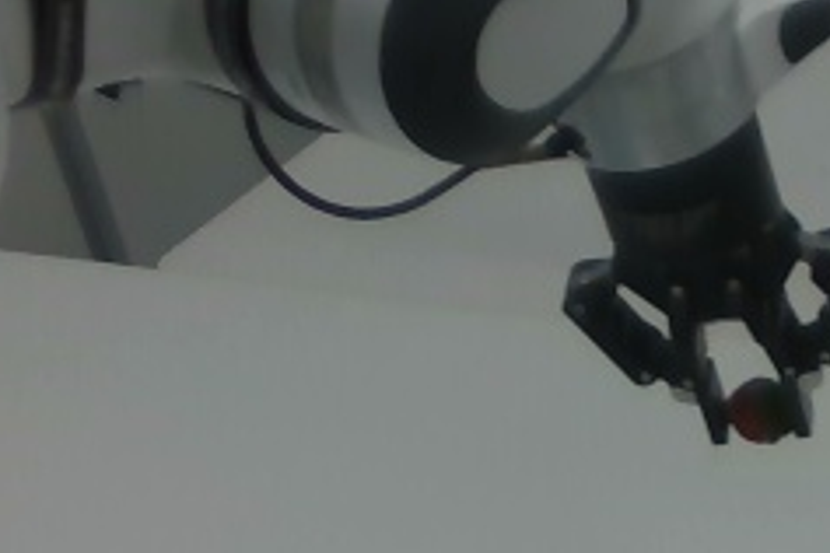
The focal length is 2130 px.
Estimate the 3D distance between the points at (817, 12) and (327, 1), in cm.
21.8
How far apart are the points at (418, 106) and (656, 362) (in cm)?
25.8
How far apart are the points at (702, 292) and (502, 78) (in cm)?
21.3
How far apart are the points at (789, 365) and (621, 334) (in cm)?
7.6
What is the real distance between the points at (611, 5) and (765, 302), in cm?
19.9
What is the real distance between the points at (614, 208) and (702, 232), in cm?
3.7
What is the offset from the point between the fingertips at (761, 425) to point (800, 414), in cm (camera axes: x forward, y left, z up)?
-2.3, -1.6, 0.5
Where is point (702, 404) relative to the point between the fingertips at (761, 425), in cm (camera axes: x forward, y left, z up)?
-2.0, 2.8, 0.9
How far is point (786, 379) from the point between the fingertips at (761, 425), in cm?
4.3
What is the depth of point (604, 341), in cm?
94.3
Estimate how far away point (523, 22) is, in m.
0.72
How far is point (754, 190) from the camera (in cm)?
86.7
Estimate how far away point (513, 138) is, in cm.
75.1
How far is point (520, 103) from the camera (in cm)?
73.5
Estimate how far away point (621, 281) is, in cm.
91.9
